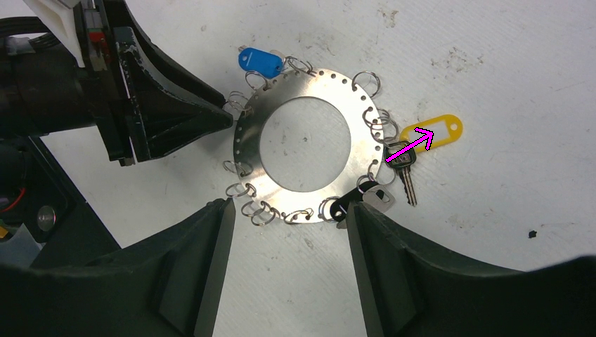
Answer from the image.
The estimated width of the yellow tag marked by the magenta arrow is 23mm.
